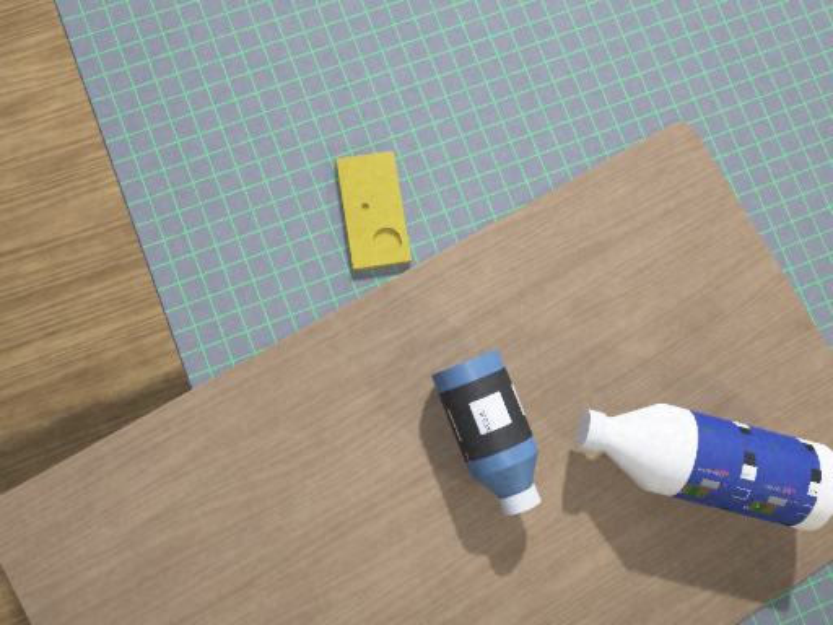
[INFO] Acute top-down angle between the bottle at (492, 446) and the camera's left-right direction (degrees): 68
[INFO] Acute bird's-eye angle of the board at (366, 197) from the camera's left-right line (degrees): 81
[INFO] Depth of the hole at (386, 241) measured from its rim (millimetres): 4
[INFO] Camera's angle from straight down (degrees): 8
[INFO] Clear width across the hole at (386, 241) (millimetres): 24
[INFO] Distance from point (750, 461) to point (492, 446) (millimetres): 188
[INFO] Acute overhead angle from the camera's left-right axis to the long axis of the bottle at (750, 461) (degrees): 14
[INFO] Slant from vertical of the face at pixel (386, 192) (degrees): 90
